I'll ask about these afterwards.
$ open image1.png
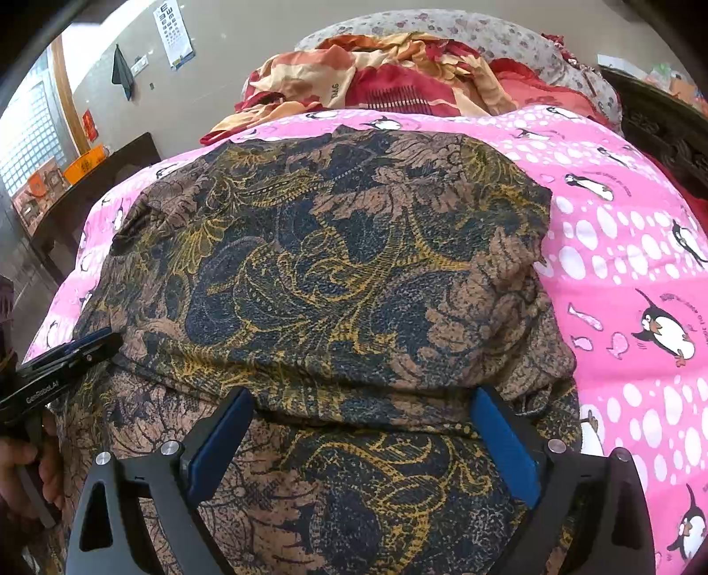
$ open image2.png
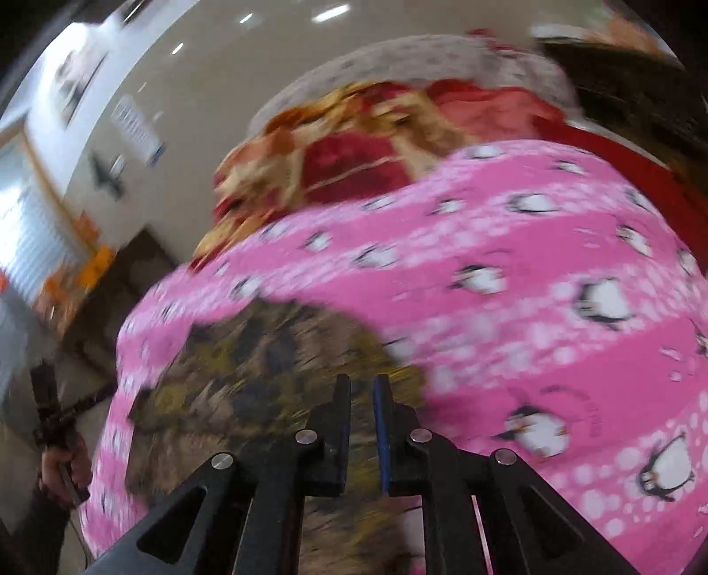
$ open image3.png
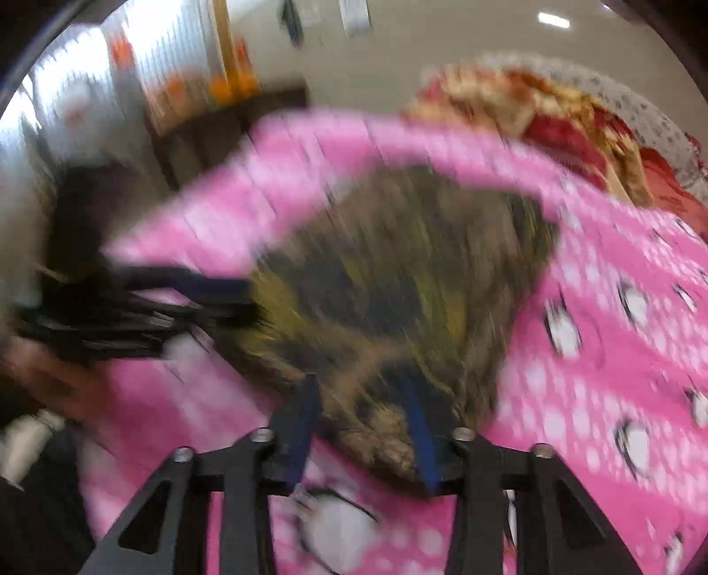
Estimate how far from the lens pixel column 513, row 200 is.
about 209 millimeters
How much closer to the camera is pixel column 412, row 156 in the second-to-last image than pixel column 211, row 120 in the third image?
535 millimeters
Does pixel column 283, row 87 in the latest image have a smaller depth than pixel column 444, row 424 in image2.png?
nope
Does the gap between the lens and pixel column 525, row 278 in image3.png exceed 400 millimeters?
nope
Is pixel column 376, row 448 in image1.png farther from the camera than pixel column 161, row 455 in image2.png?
nope
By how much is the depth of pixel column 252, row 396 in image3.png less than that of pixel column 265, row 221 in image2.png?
329 millimeters
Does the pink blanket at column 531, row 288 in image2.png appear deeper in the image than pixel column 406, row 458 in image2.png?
yep
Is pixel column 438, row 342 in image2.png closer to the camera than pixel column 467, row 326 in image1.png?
nope
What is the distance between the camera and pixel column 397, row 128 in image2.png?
about 573 millimeters
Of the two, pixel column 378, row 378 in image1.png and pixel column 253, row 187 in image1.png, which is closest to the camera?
pixel column 378, row 378 in image1.png
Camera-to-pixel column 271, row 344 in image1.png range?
about 123 millimeters
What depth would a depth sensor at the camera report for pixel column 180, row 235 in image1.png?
about 203 millimeters
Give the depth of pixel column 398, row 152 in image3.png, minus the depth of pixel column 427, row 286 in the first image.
200 millimeters
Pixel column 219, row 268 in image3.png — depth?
about 264 millimeters
